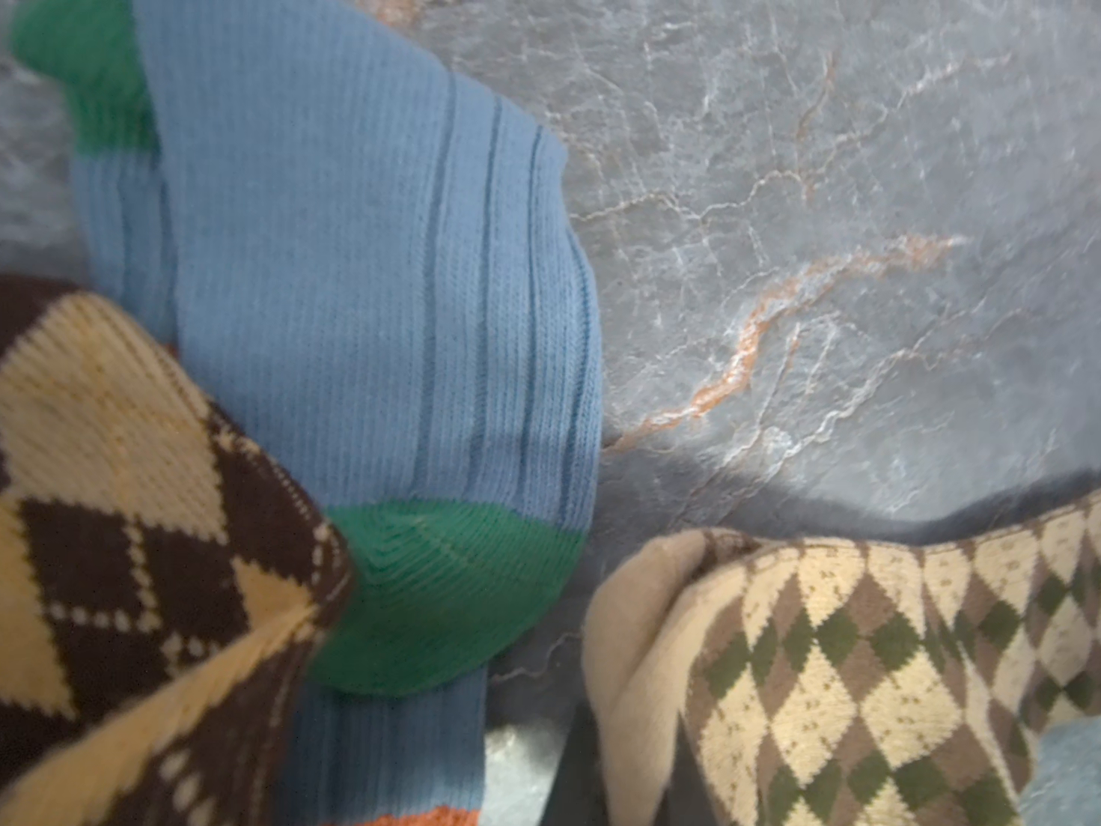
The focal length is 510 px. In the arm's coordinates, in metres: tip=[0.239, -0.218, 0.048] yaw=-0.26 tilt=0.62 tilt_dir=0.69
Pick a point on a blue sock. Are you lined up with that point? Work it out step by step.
Blue sock: at (370, 311)
Where the gripper would land, going straight down: (562, 661)
Error right in the picture ≈ -0.042 m
Error up in the picture ≈ 0.074 m
Picture right, in the arm's axes = (cos(yaw), sin(yaw)) = (cos(-0.26), sin(-0.26)) = (0.966, -0.257)
Picture up, in the arm's axes = (-sin(yaw), cos(yaw)) = (0.257, 0.966)
Move = error right * picture right + error up * picture up = -0.042 * (0.966, -0.257) + 0.074 * (0.257, 0.966) = (-0.022, 0.082) m
Goal = tip + move = (0.239, -0.218) + (-0.022, 0.082) = (0.217, -0.136) m
Distance to move = sqrt((-0.022)^2 + 0.082^2) = 0.085 m
Lined up (within 0.02 m)? 0.085 >= 0.02, so no
